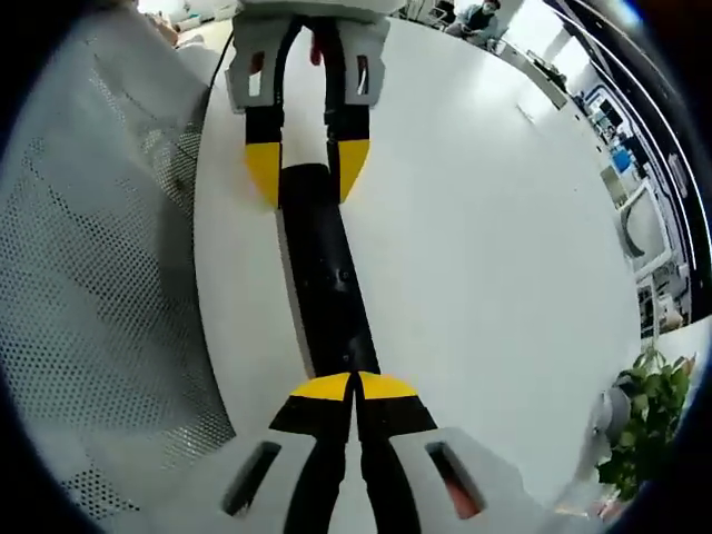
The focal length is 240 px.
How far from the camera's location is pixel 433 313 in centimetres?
16.4

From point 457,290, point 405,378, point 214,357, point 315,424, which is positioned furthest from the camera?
point 457,290

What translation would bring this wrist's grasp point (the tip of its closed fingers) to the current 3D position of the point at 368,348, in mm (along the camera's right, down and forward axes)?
(-2, -7, 5)

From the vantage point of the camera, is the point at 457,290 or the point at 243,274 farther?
the point at 457,290

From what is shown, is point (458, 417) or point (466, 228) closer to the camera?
point (458, 417)

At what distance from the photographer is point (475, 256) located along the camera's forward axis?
0.185 m

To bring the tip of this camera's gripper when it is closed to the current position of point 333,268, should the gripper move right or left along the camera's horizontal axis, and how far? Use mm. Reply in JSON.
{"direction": "left", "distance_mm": 23}

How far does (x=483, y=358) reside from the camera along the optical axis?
162mm

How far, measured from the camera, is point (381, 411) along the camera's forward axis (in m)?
0.072

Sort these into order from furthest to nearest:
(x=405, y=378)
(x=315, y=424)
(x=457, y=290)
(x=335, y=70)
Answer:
(x=457, y=290) > (x=405, y=378) > (x=335, y=70) > (x=315, y=424)

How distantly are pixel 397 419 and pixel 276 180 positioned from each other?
139mm

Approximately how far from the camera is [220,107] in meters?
0.179

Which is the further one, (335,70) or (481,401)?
(481,401)

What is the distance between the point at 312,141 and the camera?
0.184 meters

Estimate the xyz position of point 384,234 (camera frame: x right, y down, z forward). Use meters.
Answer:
(0.023, -0.024, 0.173)

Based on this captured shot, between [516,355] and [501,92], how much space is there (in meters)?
0.534

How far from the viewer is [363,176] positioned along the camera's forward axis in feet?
0.603

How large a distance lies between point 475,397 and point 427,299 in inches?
3.79

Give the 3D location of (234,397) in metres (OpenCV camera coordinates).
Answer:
(-0.079, 0.086, 0.122)

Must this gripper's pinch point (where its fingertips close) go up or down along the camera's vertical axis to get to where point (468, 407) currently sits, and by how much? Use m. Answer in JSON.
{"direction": "down", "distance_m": 0.059}

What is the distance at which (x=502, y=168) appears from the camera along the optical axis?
0.233 metres

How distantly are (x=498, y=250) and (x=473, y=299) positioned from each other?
6.2cm

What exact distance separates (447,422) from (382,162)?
0.224m

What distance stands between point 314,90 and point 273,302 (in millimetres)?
230

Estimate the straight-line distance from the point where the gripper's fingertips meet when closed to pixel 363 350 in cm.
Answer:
0.9

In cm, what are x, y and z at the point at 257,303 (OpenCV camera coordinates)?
(-6.3, 2.4, 14.3)

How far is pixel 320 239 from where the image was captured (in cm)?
14.1
